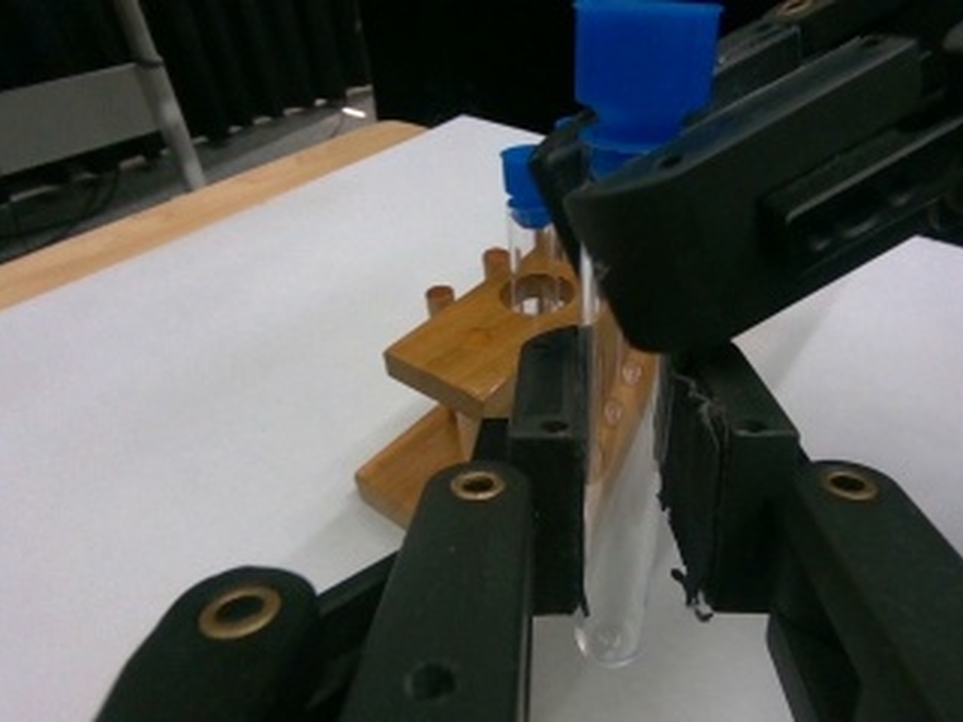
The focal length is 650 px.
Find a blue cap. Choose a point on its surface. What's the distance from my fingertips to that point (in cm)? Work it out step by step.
Where the fingertips would meet: pixel (623, 400), depth ≈ 11.2 cm
Blue cap: pixel (645, 40), depth ≈ 6.1 cm
Ahead = object depth − fingertip depth = 6.1 − 11.2 = -5.1 cm
Right of the fingertips ≈ -0.3 cm
Down from the fingertips ≈ -3.7 cm
Straight-line distance = √(ahead² + right² + down²) = √((-5.1)² + (-0.3)² + (-3.7)²) = 6.3 cm
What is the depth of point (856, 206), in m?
0.075
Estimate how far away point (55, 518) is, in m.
0.234
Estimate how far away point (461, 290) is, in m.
0.351
